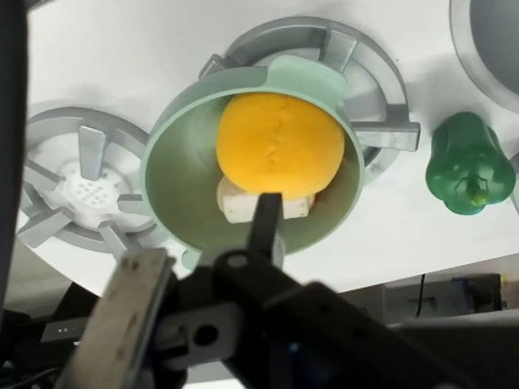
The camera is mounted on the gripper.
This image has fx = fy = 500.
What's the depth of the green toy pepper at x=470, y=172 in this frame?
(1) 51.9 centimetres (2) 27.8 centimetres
2
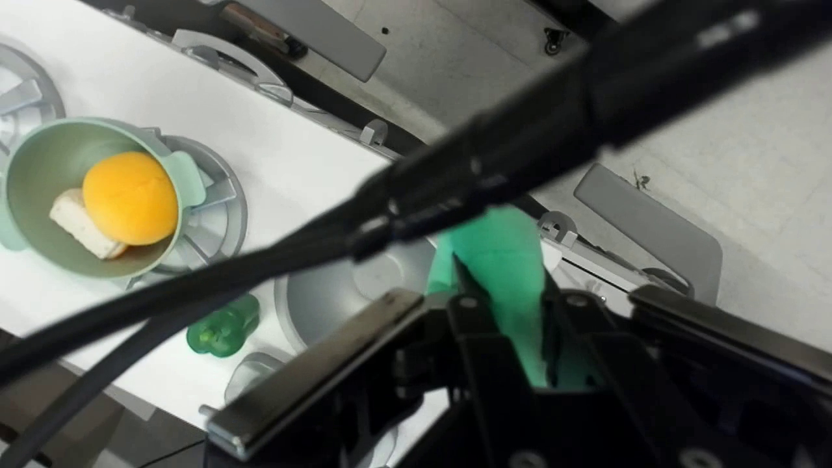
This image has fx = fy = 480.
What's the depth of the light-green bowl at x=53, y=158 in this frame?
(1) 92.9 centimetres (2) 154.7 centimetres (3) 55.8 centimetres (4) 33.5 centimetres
4
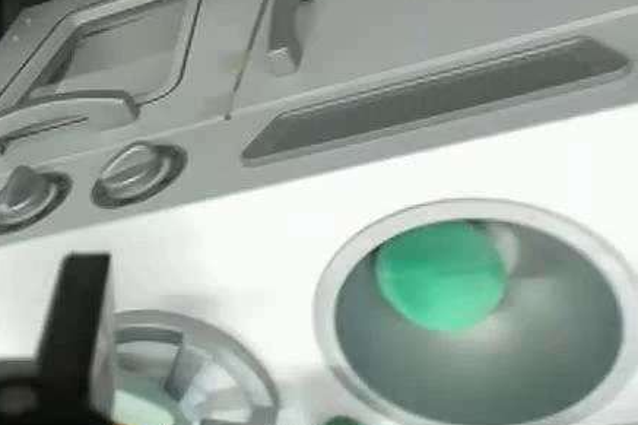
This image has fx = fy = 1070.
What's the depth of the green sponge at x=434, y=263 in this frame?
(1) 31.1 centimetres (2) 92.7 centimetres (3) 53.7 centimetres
3
